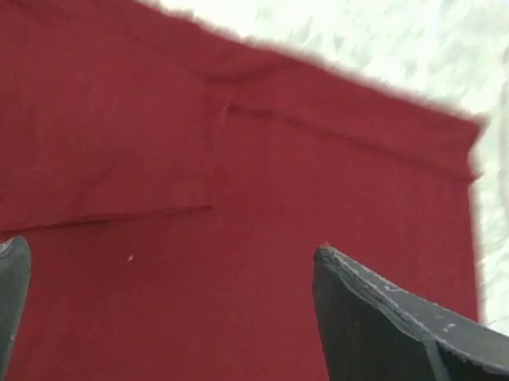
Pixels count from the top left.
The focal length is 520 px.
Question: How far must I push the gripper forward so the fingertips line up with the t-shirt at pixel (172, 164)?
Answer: About 8.1 inches.

